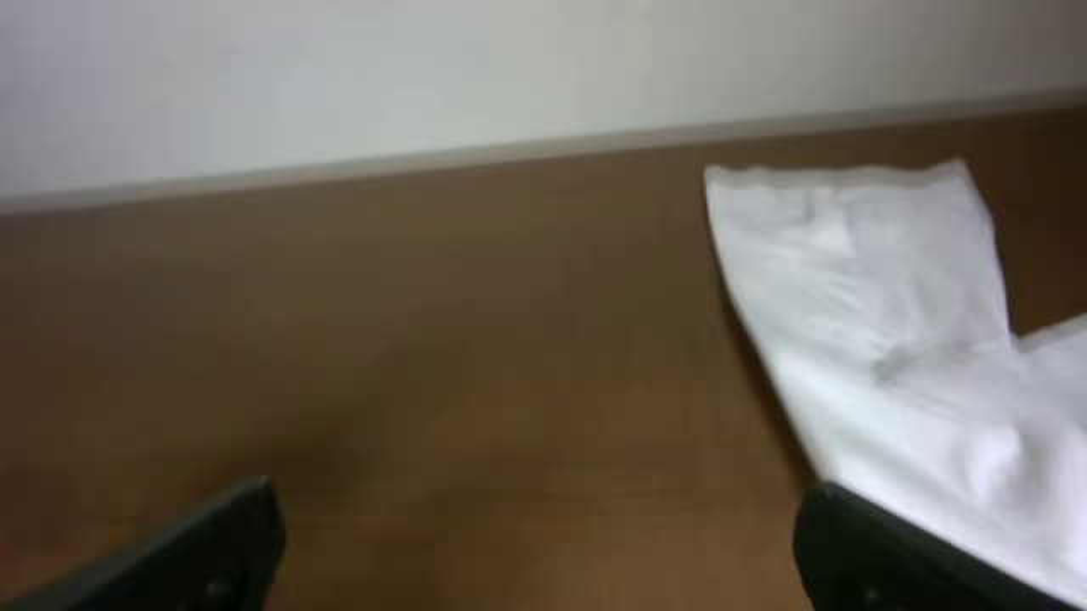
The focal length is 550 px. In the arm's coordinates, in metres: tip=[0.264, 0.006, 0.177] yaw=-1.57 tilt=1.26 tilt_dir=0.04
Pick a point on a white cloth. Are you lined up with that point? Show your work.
White cloth: pixel (938, 406)
Spot straight below the gripper: below the image
Gap right in the image ≈ 0.201 m
Gap up in the image ≈ 0.140 m
Image right, in the arm's axes = (cos(yaw), sin(yaw)) = (cos(-1.57), sin(-1.57)) = (0.001, -1.000)
Image up, in the arm's axes = (-sin(yaw), cos(yaw)) = (1.000, 0.001)
Move = gap right * image right + gap up * image up = 0.201 * (0.001, -1.000) + 0.140 * (1.000, 0.001) = (0.140, -0.201) m
New position = tip + move = (0.264, 0.006) + (0.140, -0.201) = (0.404, -0.195) m
Distance to move = sqrt(0.140^2 + (-0.201)^2) = 0.245 m
Lined up (within 0.02 m)? 0.245 >= 0.02, so no
